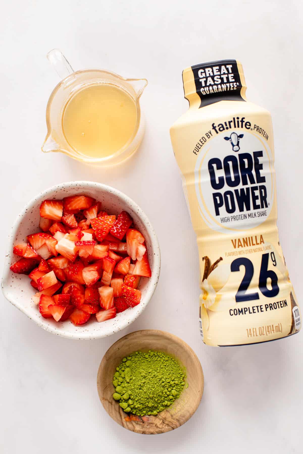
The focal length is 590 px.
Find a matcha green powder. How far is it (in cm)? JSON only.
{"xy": [148, 382], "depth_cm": 41.8}
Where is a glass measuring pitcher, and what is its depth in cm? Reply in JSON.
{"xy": [82, 125], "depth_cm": 40.9}
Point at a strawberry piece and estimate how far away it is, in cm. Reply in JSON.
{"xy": [77, 203], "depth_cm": 40.5}
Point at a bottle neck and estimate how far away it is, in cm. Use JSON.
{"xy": [214, 82], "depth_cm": 36.8}
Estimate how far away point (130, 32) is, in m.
0.434
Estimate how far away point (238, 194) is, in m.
0.372
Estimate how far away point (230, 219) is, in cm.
37.3
